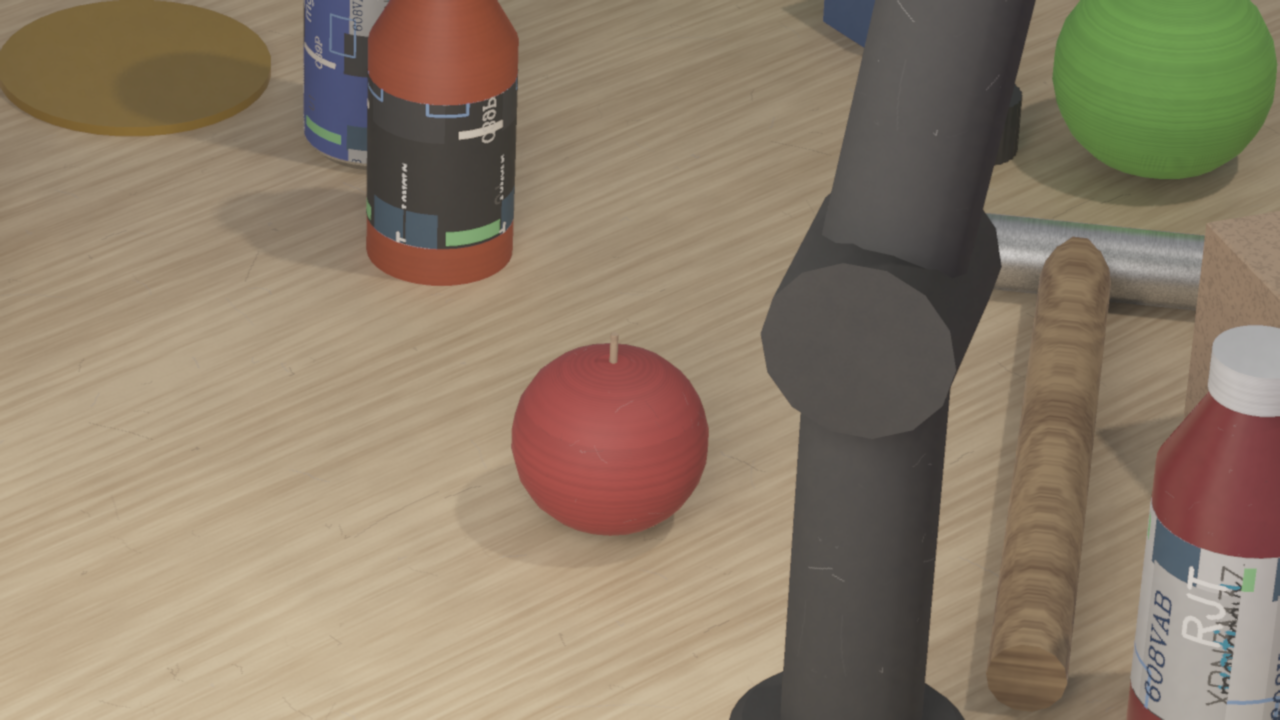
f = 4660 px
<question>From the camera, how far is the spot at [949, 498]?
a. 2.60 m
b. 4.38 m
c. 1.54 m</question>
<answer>c</answer>
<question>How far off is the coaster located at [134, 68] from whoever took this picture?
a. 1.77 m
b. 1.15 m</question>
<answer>a</answer>
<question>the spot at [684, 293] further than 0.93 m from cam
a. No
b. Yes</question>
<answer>b</answer>
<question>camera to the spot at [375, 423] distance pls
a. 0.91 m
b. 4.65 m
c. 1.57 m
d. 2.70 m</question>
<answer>c</answer>
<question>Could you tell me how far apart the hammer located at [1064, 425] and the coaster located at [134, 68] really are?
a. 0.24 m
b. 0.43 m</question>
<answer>b</answer>
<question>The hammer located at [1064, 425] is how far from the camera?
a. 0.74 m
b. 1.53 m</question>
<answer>b</answer>
